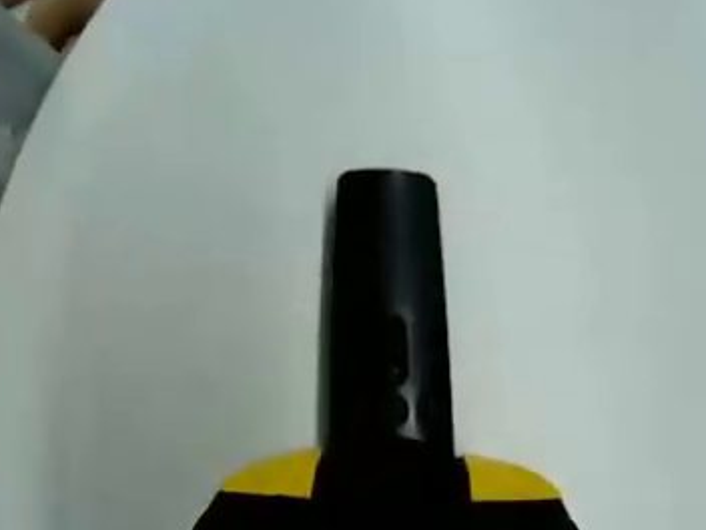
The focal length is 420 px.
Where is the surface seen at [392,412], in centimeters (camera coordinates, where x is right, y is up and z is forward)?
(1.0, -4.0, 10.9)

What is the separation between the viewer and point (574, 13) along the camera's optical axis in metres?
0.214

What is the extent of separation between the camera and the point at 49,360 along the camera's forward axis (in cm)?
14.0

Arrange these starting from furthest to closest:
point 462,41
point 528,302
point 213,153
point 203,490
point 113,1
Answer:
1. point 113,1
2. point 462,41
3. point 213,153
4. point 528,302
5. point 203,490

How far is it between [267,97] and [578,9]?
0.213m

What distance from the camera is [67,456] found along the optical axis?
0.125 m

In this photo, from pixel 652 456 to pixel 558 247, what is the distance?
0.089 metres

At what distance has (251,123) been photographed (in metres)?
0.180

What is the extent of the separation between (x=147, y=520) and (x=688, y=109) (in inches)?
12.94

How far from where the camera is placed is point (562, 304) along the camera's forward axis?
0.459 ft

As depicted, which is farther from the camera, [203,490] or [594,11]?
[594,11]

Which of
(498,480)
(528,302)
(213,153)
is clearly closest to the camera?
(498,480)

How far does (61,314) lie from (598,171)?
0.788 feet

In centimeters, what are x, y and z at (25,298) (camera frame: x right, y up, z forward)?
(-15.1, -1.6, 15.2)

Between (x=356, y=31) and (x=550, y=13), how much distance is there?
12.7 centimetres

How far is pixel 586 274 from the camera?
14.4 centimetres

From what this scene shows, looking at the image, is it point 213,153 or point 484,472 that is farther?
point 213,153

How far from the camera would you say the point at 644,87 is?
0.185 meters

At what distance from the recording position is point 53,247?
161mm

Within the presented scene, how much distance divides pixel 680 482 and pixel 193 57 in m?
0.304

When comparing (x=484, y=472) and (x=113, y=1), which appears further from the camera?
(x=113, y=1)

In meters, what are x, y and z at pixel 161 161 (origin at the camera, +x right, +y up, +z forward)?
(-0.087, 0.046, 0.175)

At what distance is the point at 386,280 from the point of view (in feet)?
0.412
